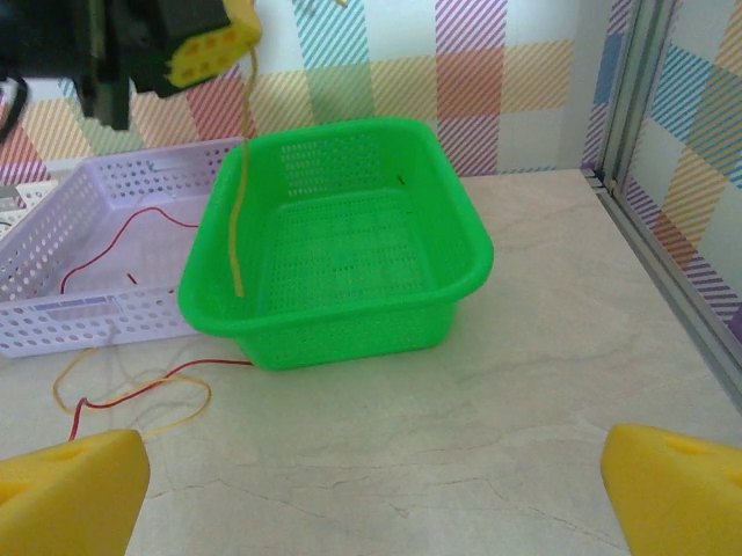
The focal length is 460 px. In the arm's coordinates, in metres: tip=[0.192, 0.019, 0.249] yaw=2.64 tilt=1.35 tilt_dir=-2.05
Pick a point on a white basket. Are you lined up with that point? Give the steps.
White basket: at (101, 309)
Spot straight below the gripper: below the image
Error right in the image: about -0.273 m
Error up in the image: about 0.268 m
Image right, in the arm's axes = (cos(yaw), sin(yaw)) = (cos(2.64), sin(2.64)) = (-0.877, 0.481)
Image up, in the arm's axes = (-sin(yaw), cos(yaw)) = (-0.481, -0.877)
Move = error right * image right + error up * image up = -0.273 * (-0.877, 0.481) + 0.268 * (-0.481, -0.877) = (0.111, -0.366) m
New position = tip + move = (0.192, 0.019) + (0.111, -0.366) = (0.303, -0.347) m
Length of the move = sqrt(0.111^2 + (-0.366)^2) = 0.382 m
Lined up (within 0.02 m)? 0.382 >= 0.02, so no
